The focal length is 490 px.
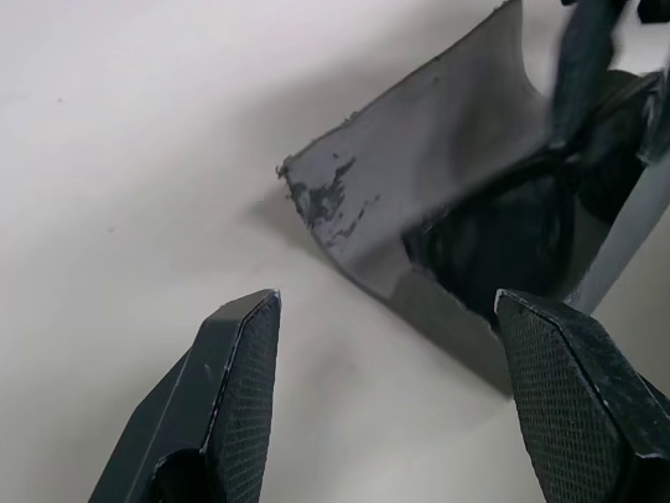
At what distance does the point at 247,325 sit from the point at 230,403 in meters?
0.015

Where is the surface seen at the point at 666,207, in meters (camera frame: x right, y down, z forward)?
(0.133, -0.018, 0.191)

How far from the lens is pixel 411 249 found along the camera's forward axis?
0.629 ft

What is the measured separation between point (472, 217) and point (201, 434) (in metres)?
0.161

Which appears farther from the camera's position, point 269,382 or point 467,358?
point 467,358

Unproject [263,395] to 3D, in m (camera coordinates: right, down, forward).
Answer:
(-0.012, 0.025, 0.084)

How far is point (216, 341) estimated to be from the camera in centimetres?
7.4

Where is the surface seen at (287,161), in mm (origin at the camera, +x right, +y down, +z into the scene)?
(-17, -32, 178)

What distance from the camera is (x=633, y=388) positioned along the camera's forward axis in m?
0.064

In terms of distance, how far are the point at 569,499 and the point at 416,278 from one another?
11.5cm

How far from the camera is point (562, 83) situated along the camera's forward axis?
0.568 ft

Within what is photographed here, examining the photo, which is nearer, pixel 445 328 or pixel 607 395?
pixel 607 395

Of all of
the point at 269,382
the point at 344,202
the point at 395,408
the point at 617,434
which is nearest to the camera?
the point at 617,434

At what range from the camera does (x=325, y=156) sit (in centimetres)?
18.5

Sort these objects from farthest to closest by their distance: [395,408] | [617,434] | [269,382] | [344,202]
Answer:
[344,202], [395,408], [269,382], [617,434]

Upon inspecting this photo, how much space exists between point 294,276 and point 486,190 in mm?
90

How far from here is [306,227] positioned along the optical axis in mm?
198

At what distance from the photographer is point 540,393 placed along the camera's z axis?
8.2 cm

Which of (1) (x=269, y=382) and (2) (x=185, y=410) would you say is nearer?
(2) (x=185, y=410)

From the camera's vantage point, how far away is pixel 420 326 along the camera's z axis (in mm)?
171

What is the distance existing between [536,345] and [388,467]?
7.5cm

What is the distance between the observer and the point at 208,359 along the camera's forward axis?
0.231 ft

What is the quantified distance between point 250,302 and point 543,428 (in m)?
0.055
